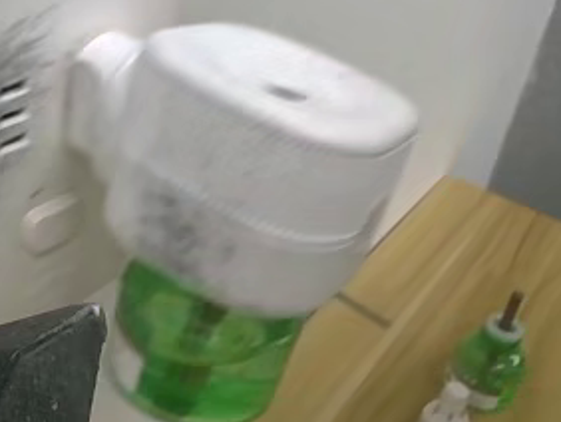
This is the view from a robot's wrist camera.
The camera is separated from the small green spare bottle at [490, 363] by 42.0 centimeters.
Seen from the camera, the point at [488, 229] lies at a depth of 61.3 centimeters.
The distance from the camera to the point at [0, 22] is 14.2 centimeters.
